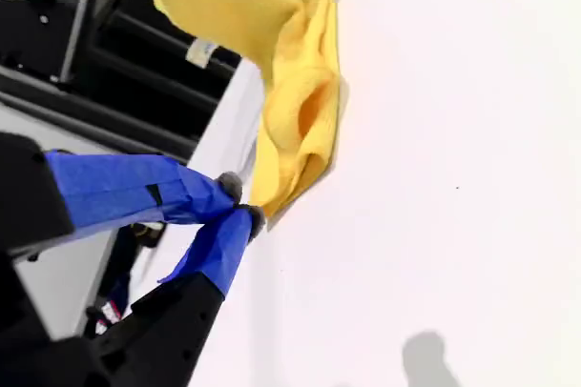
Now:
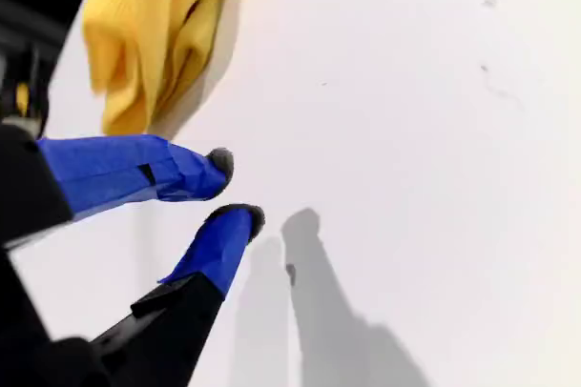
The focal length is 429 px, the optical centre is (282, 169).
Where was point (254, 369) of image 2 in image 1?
out of view
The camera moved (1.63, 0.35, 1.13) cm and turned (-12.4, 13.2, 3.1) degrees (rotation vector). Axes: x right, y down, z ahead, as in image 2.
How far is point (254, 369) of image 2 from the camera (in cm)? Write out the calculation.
Same point in image 1: out of view, so can't triangulate
Depth ≈ 16.5 cm
